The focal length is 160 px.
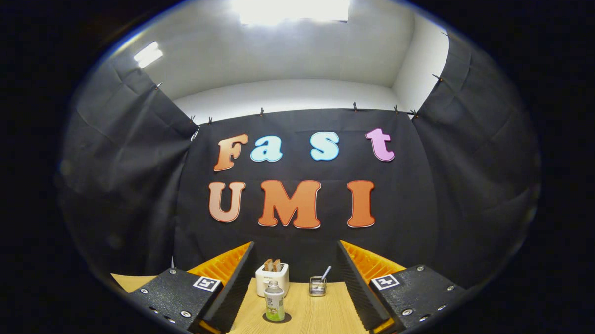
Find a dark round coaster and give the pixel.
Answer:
(285, 319)

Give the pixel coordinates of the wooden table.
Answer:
(322, 324)

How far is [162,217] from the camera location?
0.816m

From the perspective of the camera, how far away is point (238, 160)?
109.2 centimetres

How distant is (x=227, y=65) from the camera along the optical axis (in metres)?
1.842

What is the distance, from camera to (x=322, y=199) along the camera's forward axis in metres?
0.828

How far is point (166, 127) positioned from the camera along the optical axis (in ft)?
3.369

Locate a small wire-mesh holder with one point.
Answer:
(317, 286)

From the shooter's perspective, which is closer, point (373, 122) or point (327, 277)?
point (327, 277)

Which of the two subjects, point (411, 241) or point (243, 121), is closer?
point (411, 241)

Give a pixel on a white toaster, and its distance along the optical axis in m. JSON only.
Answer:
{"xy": [268, 275], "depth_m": 0.482}

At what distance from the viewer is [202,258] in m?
0.792

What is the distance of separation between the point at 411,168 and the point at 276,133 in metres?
0.970

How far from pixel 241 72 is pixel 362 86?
1.899 metres

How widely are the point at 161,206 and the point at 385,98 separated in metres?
3.002

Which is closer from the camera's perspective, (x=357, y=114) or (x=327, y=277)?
(x=327, y=277)

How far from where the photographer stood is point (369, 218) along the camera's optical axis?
74.8 cm

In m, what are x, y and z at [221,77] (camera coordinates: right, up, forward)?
(-1.233, 1.706, 2.054)

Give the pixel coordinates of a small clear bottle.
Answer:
(274, 302)

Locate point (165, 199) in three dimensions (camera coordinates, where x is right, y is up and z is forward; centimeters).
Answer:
(-99.7, -25.7, 89.6)

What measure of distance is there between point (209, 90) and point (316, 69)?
6.088ft

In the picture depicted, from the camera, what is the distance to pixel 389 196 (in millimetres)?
792
